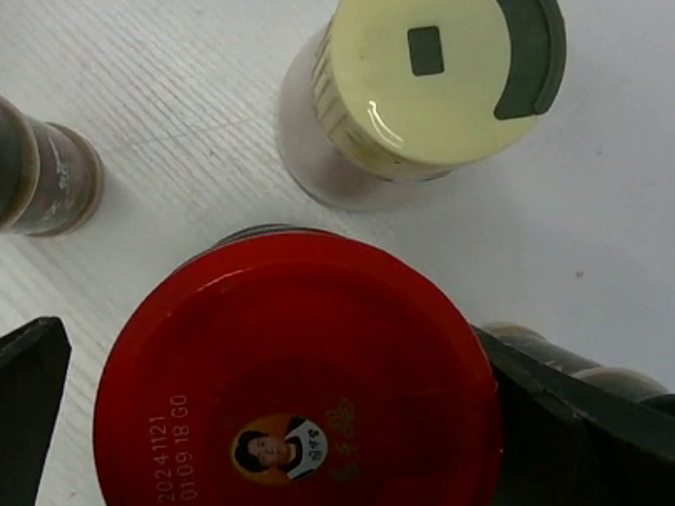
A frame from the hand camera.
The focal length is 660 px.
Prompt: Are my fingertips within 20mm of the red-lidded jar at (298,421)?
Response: no

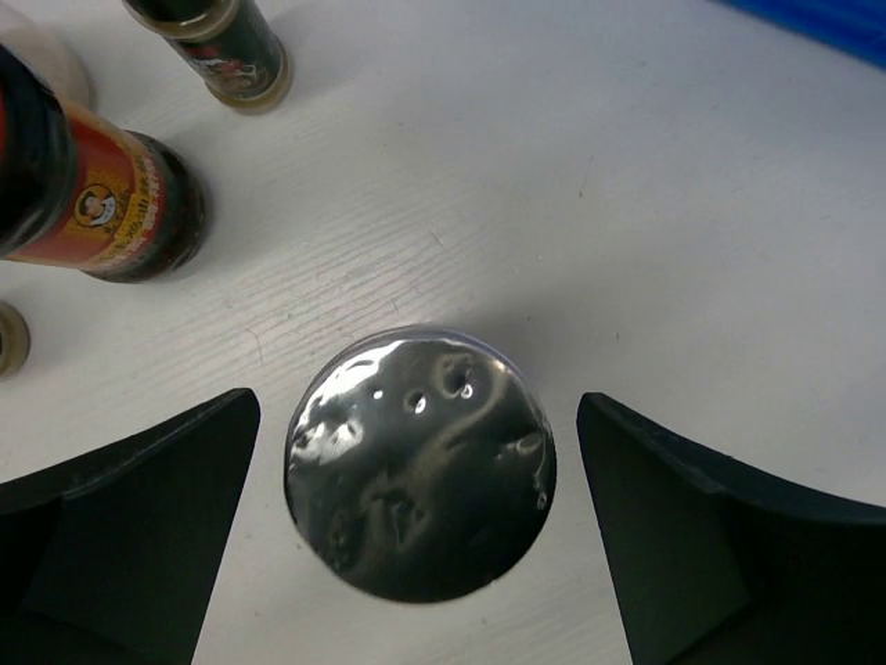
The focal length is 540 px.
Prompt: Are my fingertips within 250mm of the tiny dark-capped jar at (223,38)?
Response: yes

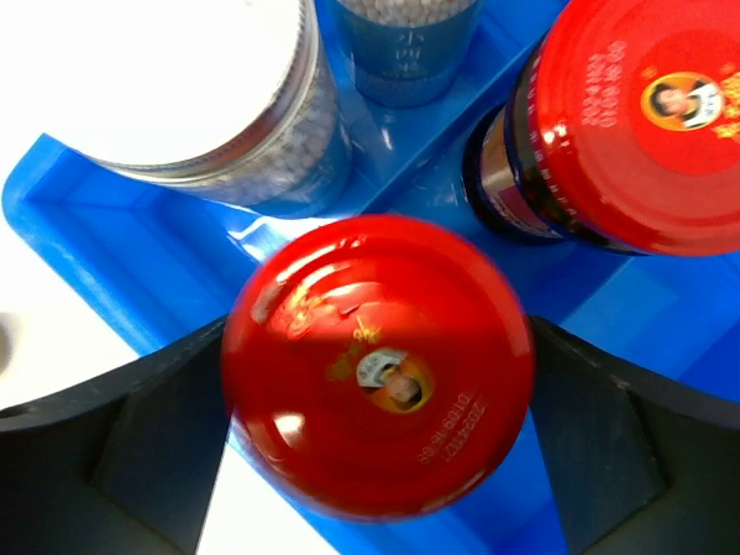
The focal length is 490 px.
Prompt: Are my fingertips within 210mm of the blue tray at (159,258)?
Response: yes

